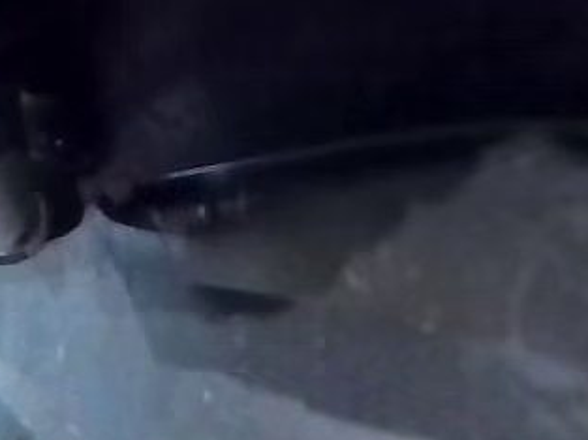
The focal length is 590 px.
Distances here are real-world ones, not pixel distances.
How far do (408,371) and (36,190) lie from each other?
0.076 m

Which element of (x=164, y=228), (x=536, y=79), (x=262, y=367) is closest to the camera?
(x=536, y=79)

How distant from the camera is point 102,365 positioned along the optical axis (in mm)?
110

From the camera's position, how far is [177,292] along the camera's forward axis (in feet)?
0.341

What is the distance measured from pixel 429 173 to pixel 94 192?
0.230 feet

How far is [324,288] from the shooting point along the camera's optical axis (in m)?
0.088

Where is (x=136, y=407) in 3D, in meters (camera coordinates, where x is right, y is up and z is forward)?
(-0.028, -0.033, 0.101)

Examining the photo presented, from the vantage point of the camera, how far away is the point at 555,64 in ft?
0.226

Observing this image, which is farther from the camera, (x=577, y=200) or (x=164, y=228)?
(x=164, y=228)

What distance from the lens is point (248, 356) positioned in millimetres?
93

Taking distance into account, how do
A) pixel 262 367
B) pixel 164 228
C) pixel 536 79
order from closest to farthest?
pixel 536 79 < pixel 262 367 < pixel 164 228

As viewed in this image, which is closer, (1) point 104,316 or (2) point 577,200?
(2) point 577,200

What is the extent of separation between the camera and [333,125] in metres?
0.084

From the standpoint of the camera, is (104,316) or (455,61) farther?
(104,316)

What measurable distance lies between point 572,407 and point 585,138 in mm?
29

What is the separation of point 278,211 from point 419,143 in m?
0.022

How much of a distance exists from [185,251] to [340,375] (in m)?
0.038

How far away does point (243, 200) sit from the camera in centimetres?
9.8

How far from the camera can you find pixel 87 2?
0.091 metres

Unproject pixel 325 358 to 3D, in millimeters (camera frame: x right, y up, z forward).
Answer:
(4, -20, 86)

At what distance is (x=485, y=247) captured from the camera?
7.5 centimetres

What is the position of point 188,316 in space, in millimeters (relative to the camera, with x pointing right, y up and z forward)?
(-18, -17, 101)
